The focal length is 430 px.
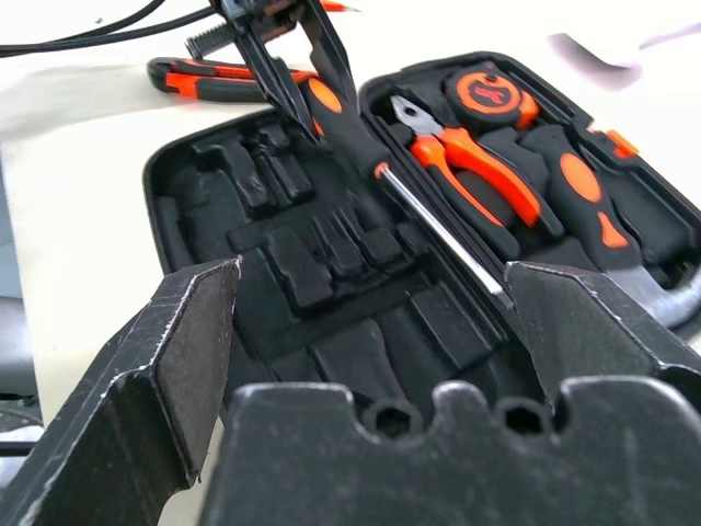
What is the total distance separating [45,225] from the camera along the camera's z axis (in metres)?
0.268

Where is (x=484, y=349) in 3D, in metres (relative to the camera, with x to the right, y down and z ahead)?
(0.069, 0.044, 0.214)

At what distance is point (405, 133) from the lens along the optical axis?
11.37 inches

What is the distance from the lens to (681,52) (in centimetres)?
39.7

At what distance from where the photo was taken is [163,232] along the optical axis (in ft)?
0.786

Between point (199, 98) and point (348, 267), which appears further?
point (199, 98)

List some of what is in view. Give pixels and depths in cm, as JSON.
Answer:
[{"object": "black-and-orange screwdriver", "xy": [362, 136], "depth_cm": 24.3}, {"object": "open black tool case", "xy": [219, 207], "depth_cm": 27.0}]

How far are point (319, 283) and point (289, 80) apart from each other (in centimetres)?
11.5

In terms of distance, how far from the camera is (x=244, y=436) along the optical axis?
47 mm

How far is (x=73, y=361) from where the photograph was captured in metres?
0.222

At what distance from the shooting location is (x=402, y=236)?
24.4 centimetres

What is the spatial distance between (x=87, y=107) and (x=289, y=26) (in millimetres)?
181

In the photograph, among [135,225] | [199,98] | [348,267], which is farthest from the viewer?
[199,98]

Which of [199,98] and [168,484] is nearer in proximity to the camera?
[168,484]

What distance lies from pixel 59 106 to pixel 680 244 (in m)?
0.433

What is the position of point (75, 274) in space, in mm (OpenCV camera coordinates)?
(-158, 8, 250)

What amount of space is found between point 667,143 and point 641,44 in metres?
0.139

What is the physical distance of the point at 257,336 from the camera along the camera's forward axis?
0.222 meters
